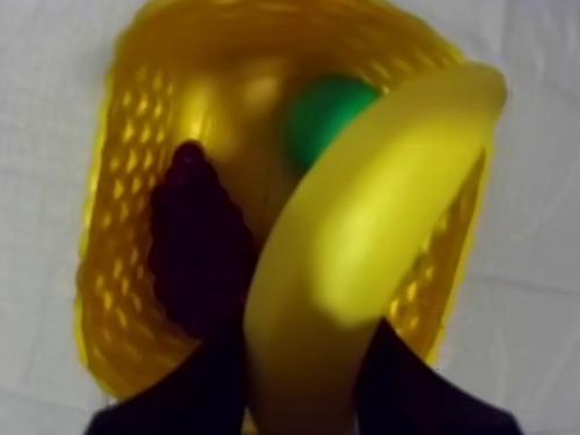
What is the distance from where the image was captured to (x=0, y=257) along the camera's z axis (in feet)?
0.875

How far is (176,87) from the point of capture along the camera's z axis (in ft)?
0.820

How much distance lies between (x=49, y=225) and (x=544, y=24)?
404 mm

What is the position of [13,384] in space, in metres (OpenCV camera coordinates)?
(-0.216, 0.127, 0.283)

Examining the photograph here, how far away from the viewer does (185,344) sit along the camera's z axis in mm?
257

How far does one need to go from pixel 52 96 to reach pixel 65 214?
78 millimetres

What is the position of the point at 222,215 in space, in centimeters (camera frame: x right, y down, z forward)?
(-3.8, -0.1, 25.2)

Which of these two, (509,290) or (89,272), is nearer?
(89,272)

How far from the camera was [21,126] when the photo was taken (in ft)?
0.838

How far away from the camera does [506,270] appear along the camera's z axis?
1.098ft

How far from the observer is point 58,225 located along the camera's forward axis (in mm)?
271

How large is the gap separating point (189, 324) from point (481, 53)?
0.276 m

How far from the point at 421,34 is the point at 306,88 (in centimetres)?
9.0

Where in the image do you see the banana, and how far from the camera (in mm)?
(381,231), 89 mm

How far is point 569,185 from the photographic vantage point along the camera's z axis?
1.092 feet

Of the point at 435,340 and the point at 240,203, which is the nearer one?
the point at 435,340

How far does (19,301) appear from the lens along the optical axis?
0.899ft

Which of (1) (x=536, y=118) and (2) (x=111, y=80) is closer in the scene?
(2) (x=111, y=80)
